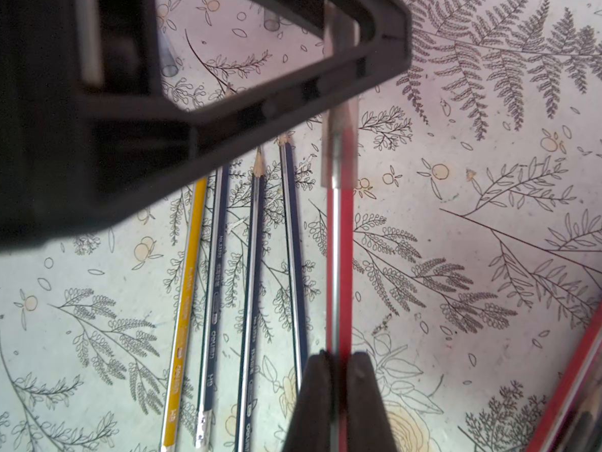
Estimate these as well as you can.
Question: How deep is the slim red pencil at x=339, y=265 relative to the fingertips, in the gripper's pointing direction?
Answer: 1.3 cm

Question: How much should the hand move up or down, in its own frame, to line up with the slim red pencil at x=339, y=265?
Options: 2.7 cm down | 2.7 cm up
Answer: 2.7 cm up

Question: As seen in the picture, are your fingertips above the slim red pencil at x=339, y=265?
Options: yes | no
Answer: no

